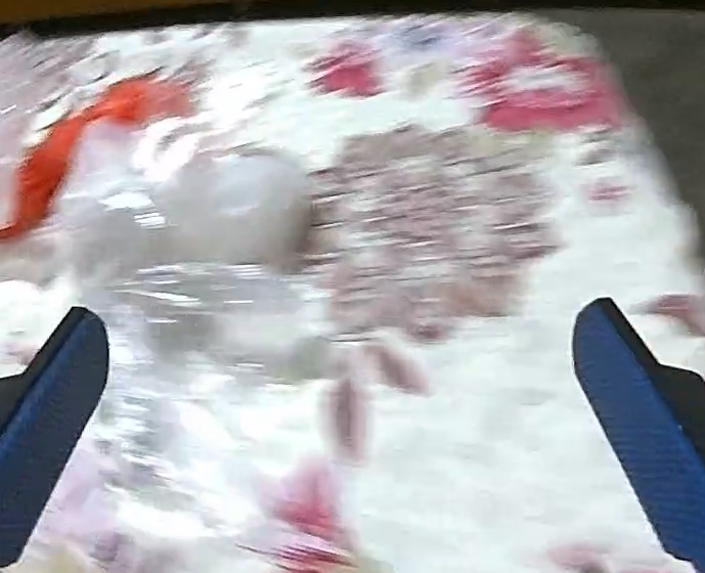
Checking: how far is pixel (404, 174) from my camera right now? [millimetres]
approx. 322 millimetres

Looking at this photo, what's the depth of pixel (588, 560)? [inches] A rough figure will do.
approx. 7 inches

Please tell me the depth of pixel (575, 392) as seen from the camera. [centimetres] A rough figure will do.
approx. 22 centimetres

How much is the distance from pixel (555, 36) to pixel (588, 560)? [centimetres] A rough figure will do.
approx. 37 centimetres

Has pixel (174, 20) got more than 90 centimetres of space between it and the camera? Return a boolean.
true

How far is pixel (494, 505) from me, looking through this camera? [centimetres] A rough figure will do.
approx. 20 centimetres

